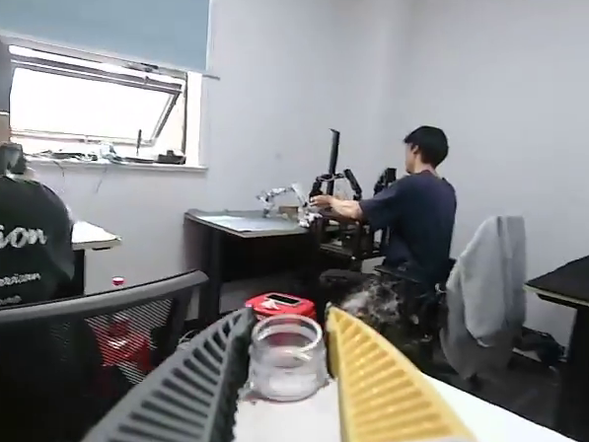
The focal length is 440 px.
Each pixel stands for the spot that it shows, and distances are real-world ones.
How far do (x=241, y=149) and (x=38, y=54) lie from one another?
1.058m

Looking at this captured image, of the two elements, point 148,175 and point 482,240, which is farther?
point 148,175

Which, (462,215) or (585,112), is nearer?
(585,112)

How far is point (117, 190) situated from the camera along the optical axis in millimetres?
2128

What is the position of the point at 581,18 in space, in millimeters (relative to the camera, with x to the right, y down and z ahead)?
(1425, -1007, 2186)

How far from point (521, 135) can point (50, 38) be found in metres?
2.358

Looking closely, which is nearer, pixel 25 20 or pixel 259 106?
pixel 25 20

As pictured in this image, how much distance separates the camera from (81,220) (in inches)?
79.97

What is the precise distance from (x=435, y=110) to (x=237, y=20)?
4.343 ft

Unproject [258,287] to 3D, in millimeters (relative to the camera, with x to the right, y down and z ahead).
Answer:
(-203, 380, 2537)

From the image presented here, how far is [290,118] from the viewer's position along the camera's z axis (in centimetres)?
279.4

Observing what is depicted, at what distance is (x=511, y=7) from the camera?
2438mm

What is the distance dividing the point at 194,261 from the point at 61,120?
0.942 metres

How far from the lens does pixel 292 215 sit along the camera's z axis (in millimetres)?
2516

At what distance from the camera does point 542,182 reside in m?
2.369

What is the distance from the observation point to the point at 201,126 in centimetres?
239.8

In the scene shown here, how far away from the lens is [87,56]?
6.797 feet
